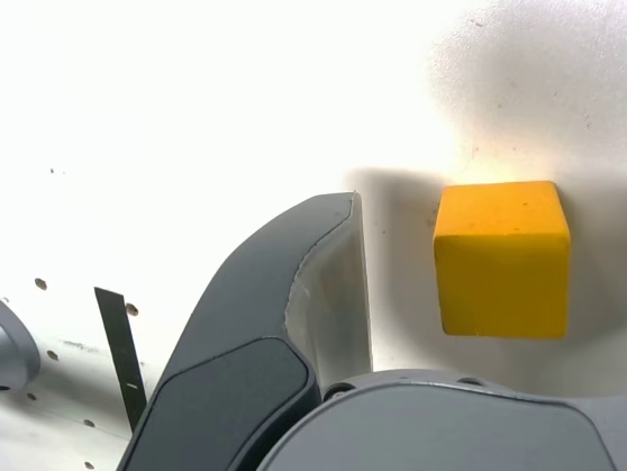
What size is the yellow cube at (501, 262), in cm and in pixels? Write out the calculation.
Real size ≈ 5.4 cm
Opposite edges: (501, 183), (501, 336)
Size in the image = 336 − 183 = 153 px
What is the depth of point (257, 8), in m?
0.156
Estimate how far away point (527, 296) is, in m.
0.135
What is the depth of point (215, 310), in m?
0.083
